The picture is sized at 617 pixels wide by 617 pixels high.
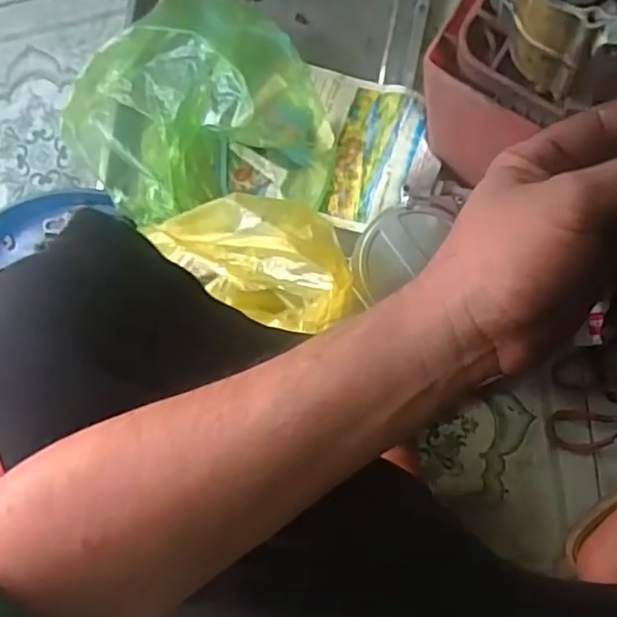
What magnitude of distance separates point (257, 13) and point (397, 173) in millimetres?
232

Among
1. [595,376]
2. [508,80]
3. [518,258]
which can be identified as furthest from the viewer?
[595,376]

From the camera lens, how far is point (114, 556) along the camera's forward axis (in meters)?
0.250

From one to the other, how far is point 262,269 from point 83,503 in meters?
0.361

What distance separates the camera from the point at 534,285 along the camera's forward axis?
0.239 meters

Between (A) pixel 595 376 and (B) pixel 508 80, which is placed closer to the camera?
(B) pixel 508 80

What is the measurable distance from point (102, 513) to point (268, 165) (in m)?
0.540

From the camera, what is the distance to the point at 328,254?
564mm

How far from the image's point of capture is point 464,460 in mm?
674

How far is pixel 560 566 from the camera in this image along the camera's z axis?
0.633 metres

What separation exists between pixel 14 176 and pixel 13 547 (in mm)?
682

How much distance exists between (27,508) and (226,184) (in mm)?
564

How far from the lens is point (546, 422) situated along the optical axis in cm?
65.8

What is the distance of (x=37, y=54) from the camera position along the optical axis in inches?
32.81

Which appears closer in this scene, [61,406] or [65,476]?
[65,476]

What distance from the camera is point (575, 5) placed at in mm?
348

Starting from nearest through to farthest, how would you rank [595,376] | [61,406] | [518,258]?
[518,258] < [61,406] < [595,376]

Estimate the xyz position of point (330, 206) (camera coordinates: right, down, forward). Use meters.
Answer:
(0.030, -0.112, 0.728)

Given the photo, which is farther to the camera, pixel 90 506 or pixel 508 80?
pixel 508 80

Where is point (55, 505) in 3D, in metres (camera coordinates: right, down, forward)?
(-0.097, 0.079, 0.247)

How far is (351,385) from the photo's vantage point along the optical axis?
0.255 metres

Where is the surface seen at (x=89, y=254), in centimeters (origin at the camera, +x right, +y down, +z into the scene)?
(-11.3, -2.6, 34.6)

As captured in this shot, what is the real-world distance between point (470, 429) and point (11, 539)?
1.734 ft
